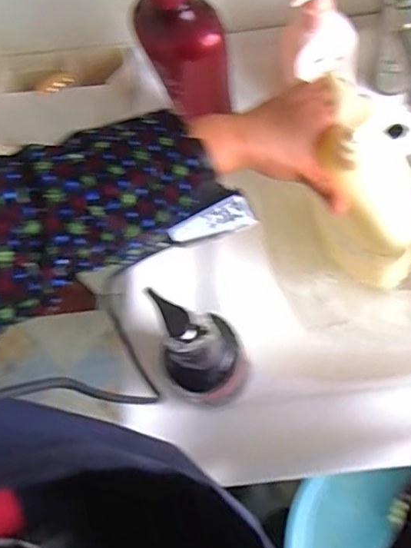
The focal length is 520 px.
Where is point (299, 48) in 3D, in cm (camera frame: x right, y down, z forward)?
(9.5, -23.0, 48.6)

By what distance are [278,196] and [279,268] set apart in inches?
3.59

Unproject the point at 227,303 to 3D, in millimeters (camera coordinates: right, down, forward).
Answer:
(26, 27, 557)

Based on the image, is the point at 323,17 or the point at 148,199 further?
the point at 323,17

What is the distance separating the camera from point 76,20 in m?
0.59

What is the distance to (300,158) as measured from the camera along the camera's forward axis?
0.41 metres

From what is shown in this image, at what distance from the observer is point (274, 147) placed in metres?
0.41

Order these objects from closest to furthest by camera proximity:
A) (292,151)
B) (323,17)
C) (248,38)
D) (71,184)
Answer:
(71,184) → (292,151) → (323,17) → (248,38)

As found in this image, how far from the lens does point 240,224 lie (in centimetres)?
41.5

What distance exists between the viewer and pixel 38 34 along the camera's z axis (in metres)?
0.61

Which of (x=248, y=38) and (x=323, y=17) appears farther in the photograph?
(x=248, y=38)

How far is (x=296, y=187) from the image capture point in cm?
63.3

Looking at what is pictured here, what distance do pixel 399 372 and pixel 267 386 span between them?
0.13 metres

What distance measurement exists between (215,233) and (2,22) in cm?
39.4

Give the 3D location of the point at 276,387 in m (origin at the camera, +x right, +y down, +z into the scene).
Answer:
(0.069, 0.101, 0.499)

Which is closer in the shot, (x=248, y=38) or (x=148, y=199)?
(x=148, y=199)

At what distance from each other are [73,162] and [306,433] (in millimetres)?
297

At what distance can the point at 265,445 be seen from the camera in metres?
0.47

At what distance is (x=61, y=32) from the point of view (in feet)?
1.97

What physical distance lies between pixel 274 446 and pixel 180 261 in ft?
0.64

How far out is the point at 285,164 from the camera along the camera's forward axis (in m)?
0.42

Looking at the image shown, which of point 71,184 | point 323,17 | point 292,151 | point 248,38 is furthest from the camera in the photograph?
point 248,38

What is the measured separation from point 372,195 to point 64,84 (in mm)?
372
